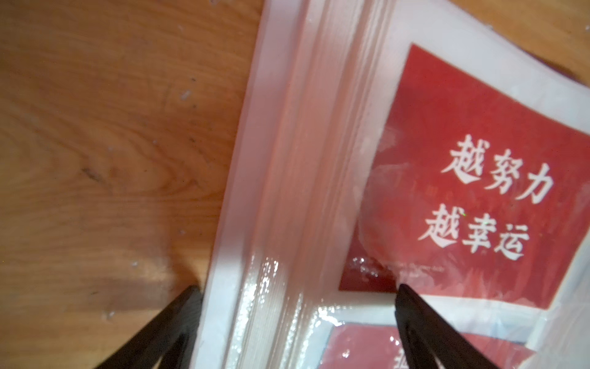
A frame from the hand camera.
Moving forward 6 cm along where it's aimed, does the hand stay short of the red card near [474, 216]?
no
how much to move the arm left or right and up or down so it lines up with the red card near [474, 216]
I need it in centimeters.
8.9 right and 2.7 up
